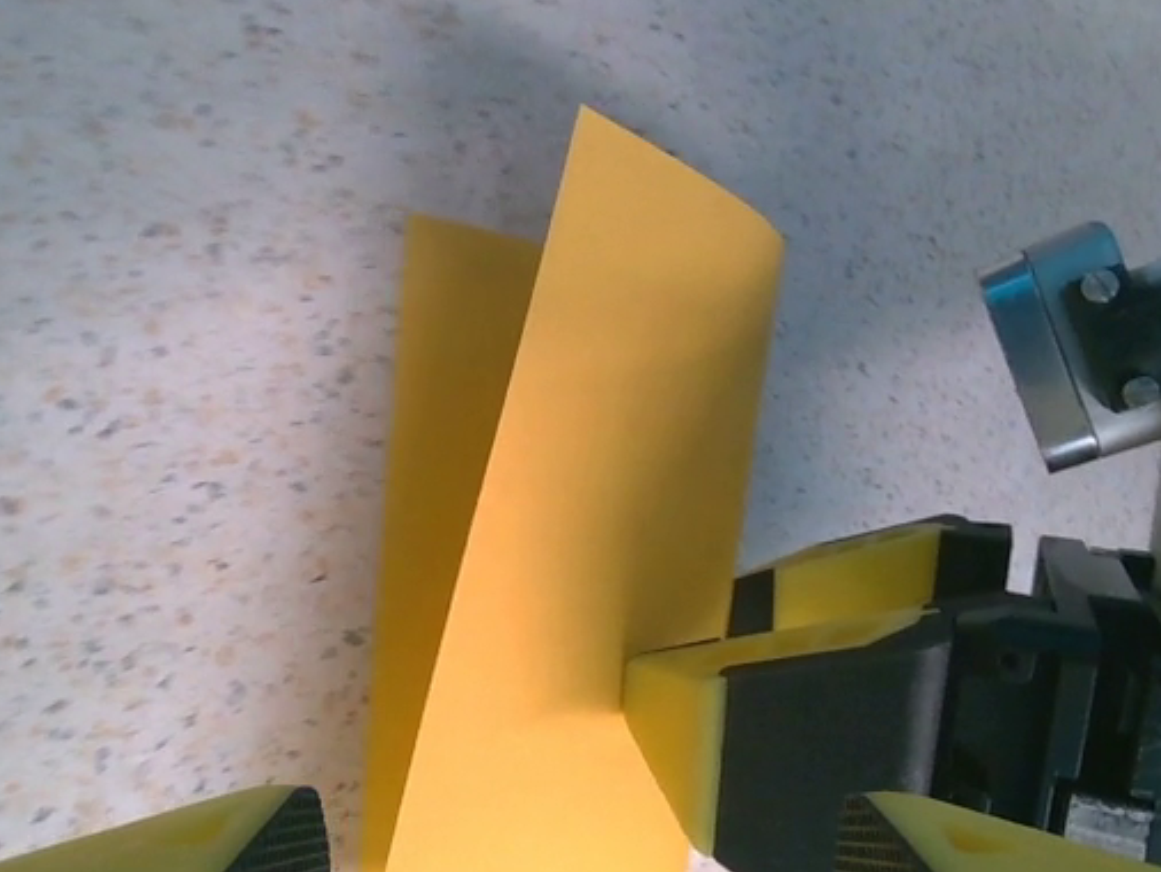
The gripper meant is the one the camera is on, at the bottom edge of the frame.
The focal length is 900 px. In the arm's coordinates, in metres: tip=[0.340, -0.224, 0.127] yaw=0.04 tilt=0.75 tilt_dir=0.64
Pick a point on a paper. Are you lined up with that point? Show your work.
Paper: at (570, 528)
Going straight down, the gripper lands at: (246, 631)
Error right in the picture ≈ 0.052 m
Error up in the picture ≈ 0.022 m
Picture right, in the arm's axes = (cos(yaw), sin(yaw)) = (cos(0.04), sin(0.04)) = (0.999, 0.040)
Picture up, in the arm's axes = (-sin(yaw), cos(yaw)) = (-0.040, 0.999)
Move = error right × picture right + error up × picture up = 0.052 × (0.999, 0.040) + 0.022 × (-0.040, 0.999) = (0.051, 0.024) m
Target = tip + move = (0.340, -0.224) + (0.051, 0.024) = (0.391, -0.200) m
Length of the move = √(0.051² + 0.024²) = 0.056 m
Lined up (within 0.02 m)? 0.056 ≥ 0.02, so no
